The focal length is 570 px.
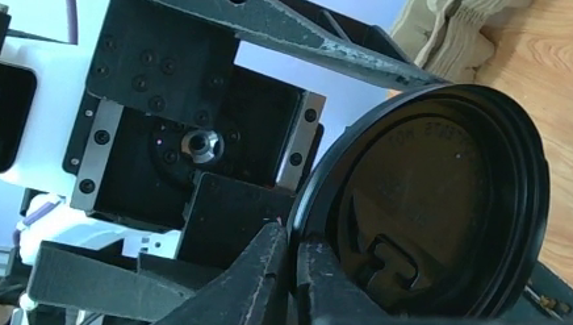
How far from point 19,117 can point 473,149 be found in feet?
0.540

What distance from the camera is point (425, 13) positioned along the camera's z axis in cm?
61.1

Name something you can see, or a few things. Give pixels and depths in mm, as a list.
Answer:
- round black plastic lid [435, 204]: 165 mm

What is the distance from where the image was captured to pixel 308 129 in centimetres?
24.5

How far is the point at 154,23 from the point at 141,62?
1.5cm

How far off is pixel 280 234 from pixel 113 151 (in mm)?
114

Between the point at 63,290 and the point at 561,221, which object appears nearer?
the point at 63,290

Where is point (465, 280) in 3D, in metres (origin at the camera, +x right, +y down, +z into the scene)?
(0.057, 0.038, 0.176)

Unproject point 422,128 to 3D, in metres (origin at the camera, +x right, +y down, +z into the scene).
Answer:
(0.038, -0.009, 0.154)

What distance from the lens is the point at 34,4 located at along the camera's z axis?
67.5 cm

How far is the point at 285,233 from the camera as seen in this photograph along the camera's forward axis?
138mm

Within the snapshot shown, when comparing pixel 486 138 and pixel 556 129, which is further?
pixel 556 129

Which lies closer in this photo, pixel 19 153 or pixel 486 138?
pixel 486 138

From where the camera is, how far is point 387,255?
0.160 metres

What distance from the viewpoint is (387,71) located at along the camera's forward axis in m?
0.173

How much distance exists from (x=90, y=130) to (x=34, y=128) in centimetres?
2.1

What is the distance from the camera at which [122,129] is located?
225mm

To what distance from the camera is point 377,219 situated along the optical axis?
0.155 meters
